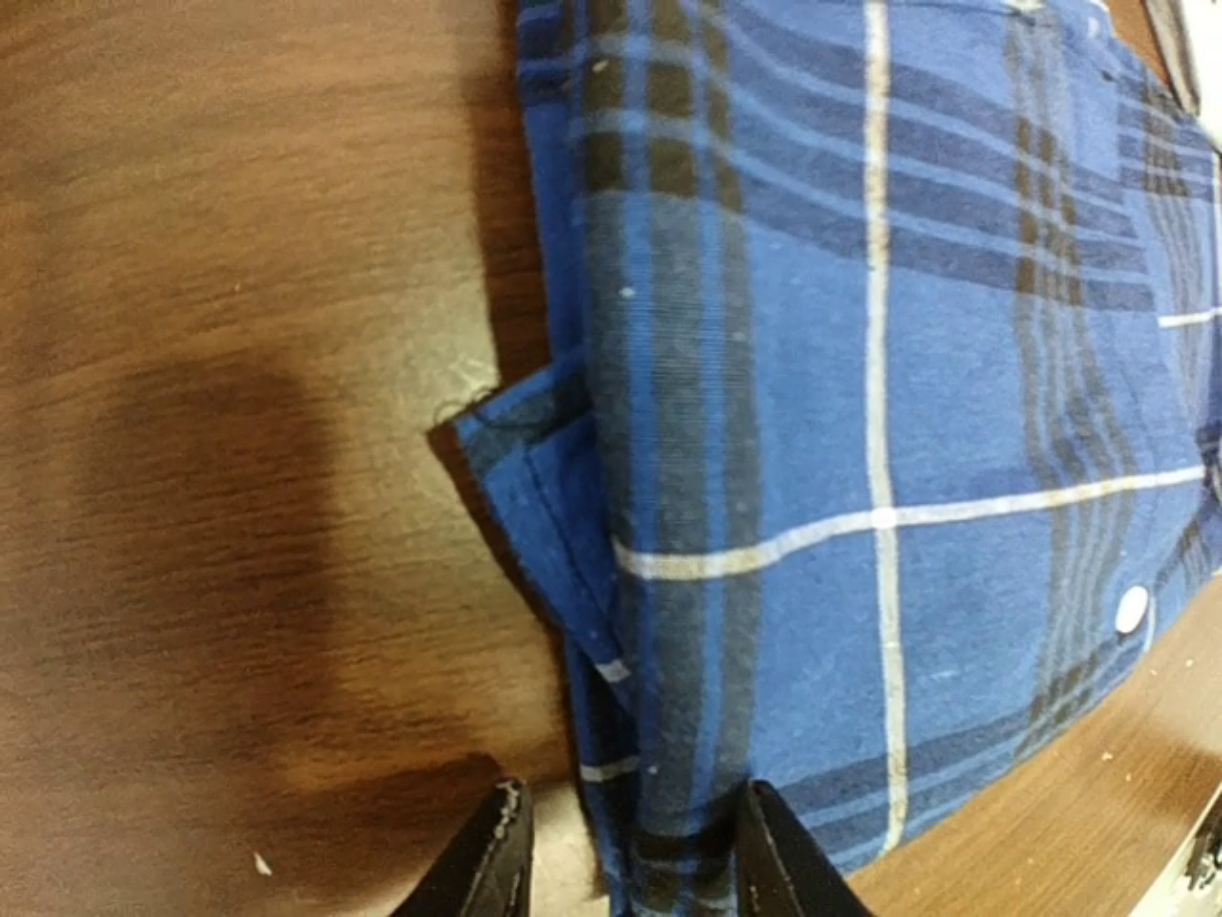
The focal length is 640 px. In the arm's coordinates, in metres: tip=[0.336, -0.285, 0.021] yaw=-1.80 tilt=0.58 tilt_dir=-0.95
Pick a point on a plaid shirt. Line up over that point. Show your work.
Plaid shirt: at (863, 438)
Where the gripper would land: (634, 811)
Gap right in the image ~ 0.036 m
Gap up in the image ~ 0.060 m
Image right, in the arm's axes = (cos(yaw), sin(yaw)) = (cos(-1.80), sin(-1.80)) = (-0.227, -0.974)
Image up, in the arm's axes = (-sin(yaw), cos(yaw)) = (0.974, -0.227)
Move = gap right * image right + gap up * image up = 0.036 * (-0.227, -0.974) + 0.060 * (0.974, -0.227) = (0.050, -0.049) m
Goal = tip + move = (0.336, -0.285) + (0.050, -0.049) = (0.386, -0.334) m
Distance to move = sqrt(0.050**2 + (-0.049)**2) = 0.070 m
Lined up to begin with (within 0.02 m)? 0.070 >= 0.02, so no
